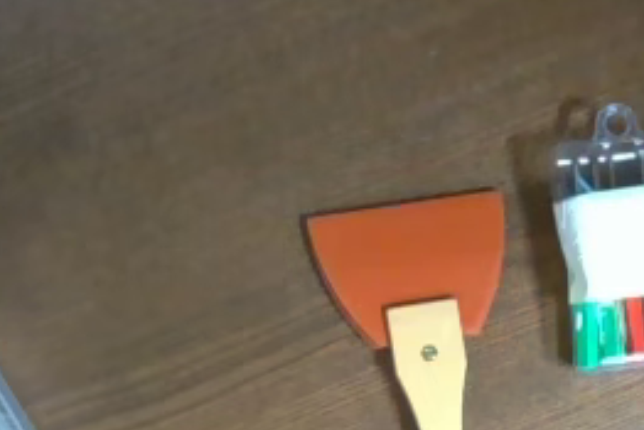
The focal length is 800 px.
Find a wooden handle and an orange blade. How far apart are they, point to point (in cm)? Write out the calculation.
Wooden handle: at (426, 323), depth ≈ 38.2 cm
Orange blade: at (409, 251), depth ≈ 39.4 cm
Difference across the image ≈ 3.6 cm
Depth difference = 39.4 - 38.2 = 1.2 cm
Straight-line distance = sqrt(difference across the image^2 + depth difference^2) = sqrt(3.6^2 + 1.2^2) = 3.8 cm
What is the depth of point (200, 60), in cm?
41.5
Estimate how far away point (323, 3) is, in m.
0.42
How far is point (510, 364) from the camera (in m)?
0.40
